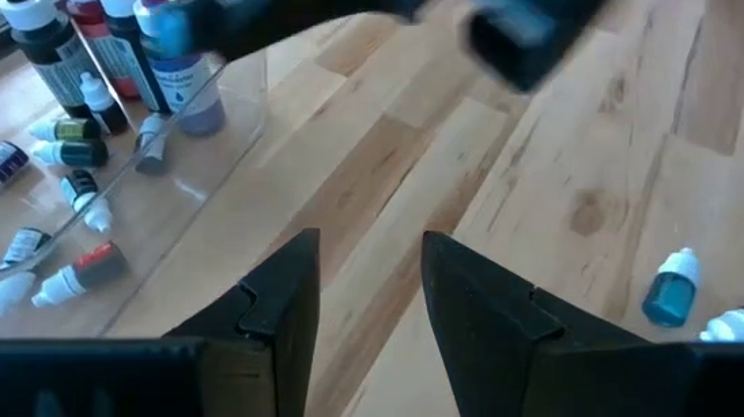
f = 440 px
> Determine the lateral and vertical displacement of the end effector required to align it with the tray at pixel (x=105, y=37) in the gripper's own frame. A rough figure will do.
left by 17 centimetres, up by 4 centimetres
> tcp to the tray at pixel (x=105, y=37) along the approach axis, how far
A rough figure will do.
21 centimetres
